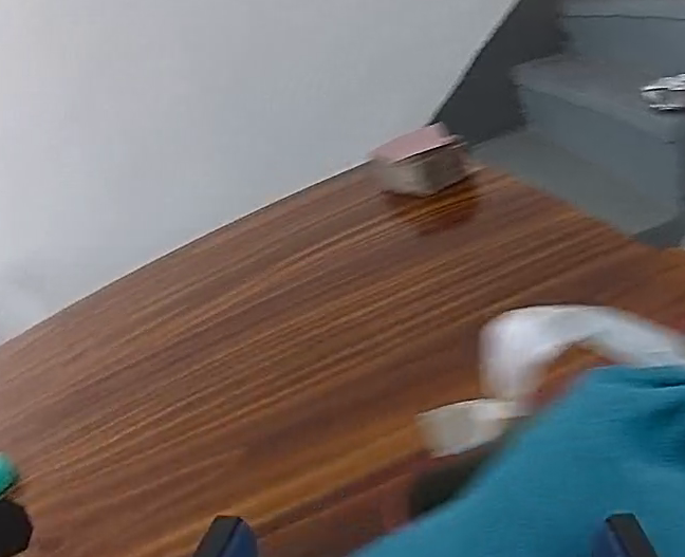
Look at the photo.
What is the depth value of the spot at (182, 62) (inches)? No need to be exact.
72 inches.
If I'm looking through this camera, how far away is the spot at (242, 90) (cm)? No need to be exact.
188 centimeters.
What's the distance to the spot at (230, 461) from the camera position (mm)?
394 millimeters.
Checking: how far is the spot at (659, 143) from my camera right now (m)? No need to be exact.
1.20 meters.
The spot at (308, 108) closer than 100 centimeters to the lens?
Nope.
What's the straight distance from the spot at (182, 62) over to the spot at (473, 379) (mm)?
1719 millimeters.
